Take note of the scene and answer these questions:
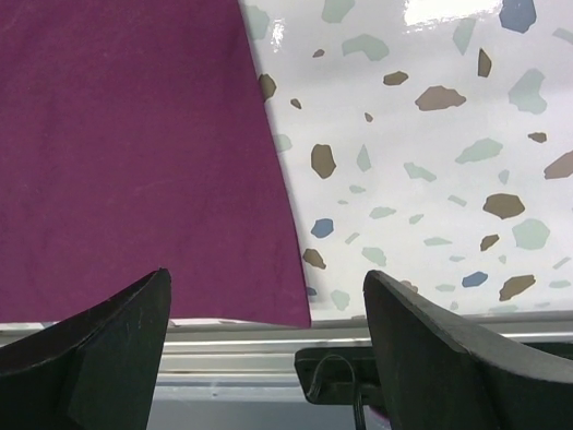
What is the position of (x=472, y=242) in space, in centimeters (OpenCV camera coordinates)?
(10.5, 1.6, 24.7)

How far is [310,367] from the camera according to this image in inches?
13.07

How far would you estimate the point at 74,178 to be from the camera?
0.242 meters

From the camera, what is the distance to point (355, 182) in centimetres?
22.9

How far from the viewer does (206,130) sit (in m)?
0.215

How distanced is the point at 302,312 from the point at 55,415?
222 millimetres

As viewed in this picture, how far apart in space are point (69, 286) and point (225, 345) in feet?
0.414

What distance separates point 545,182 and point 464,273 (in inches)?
2.83

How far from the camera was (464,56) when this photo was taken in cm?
18.3

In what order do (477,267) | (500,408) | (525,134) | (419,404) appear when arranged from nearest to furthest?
1. (500,408)
2. (419,404)
3. (525,134)
4. (477,267)

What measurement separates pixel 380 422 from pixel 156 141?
300 millimetres

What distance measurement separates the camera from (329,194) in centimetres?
23.5

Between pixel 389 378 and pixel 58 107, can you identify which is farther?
pixel 58 107

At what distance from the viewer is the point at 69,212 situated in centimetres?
26.0

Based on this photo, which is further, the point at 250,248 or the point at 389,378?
the point at 250,248

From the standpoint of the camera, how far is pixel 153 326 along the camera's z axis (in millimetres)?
124

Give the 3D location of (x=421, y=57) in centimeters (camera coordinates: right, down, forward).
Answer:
(5.7, -6.7, 18.5)

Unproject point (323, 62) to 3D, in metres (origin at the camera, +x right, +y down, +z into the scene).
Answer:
(0.016, -0.067, 0.190)

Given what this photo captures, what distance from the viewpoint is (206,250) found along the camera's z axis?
269mm

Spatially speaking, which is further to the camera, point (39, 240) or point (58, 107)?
point (39, 240)

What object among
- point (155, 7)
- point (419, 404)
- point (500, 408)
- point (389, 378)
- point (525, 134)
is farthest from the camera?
point (525, 134)

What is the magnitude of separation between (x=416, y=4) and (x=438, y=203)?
0.334 feet

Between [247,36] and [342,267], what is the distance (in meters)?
0.148
